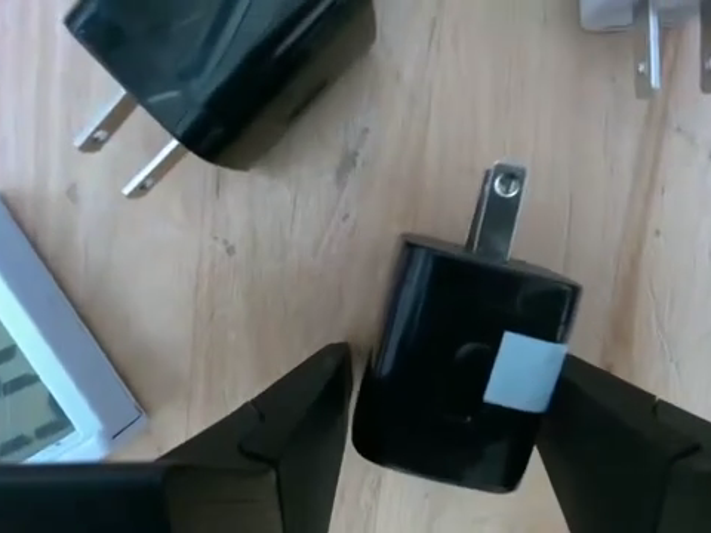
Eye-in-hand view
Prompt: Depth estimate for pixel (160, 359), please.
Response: Around 0.113 m

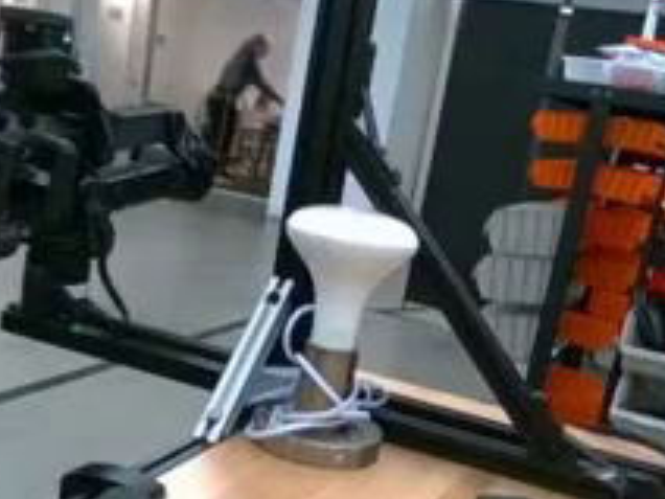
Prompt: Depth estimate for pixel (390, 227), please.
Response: Around 0.728 m

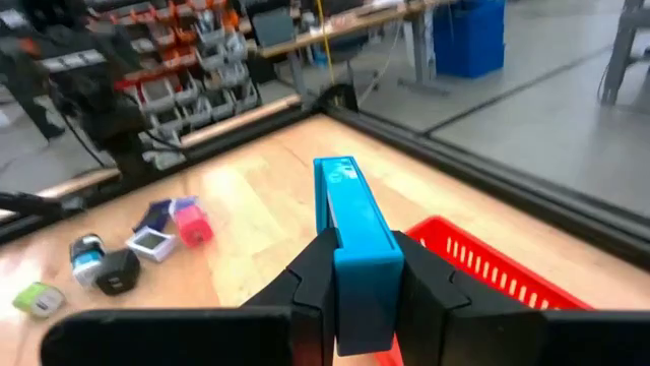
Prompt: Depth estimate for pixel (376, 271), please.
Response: Around 0.077 m

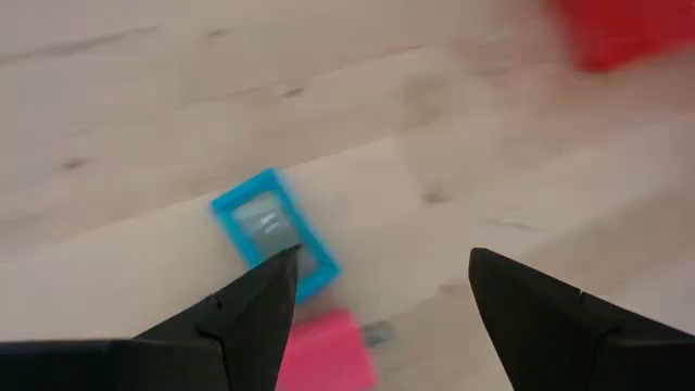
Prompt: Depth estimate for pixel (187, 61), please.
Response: Around 0.184 m

